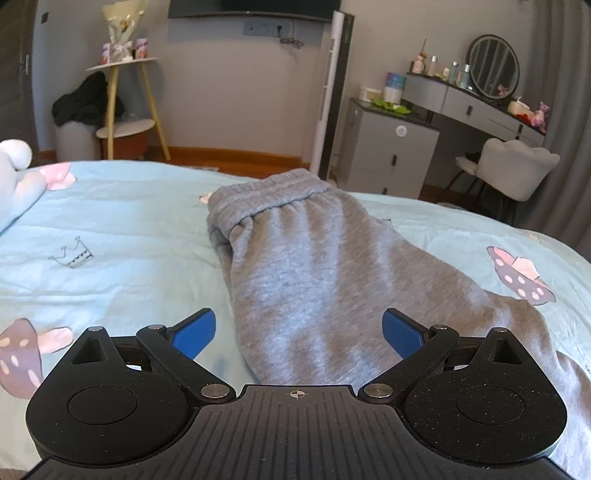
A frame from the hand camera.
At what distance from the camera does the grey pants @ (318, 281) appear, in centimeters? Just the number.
22.9
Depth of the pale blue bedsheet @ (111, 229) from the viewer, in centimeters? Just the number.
28.2
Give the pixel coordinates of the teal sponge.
not in the image
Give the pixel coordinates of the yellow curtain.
no yellow curtain in view
